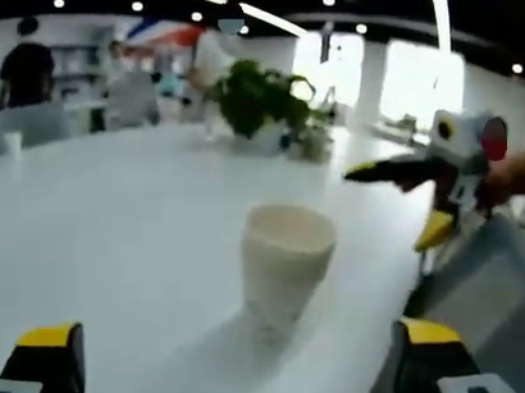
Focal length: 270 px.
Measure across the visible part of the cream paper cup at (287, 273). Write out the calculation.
Physical size ≈ 6.4 cm
Endpoints: (242, 273), (324, 273)
Size in pixels = 324 - 242 = 82 px
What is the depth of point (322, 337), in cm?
24.1
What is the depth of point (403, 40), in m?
3.784
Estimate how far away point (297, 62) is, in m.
5.422
